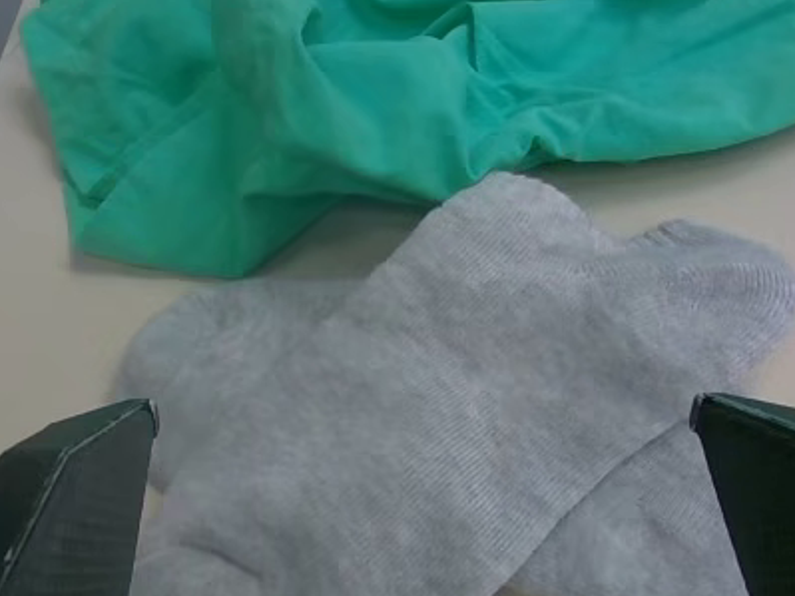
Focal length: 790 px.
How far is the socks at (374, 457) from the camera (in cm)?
18.8
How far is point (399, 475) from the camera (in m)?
0.174
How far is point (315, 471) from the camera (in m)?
0.181
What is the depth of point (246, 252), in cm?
25.3
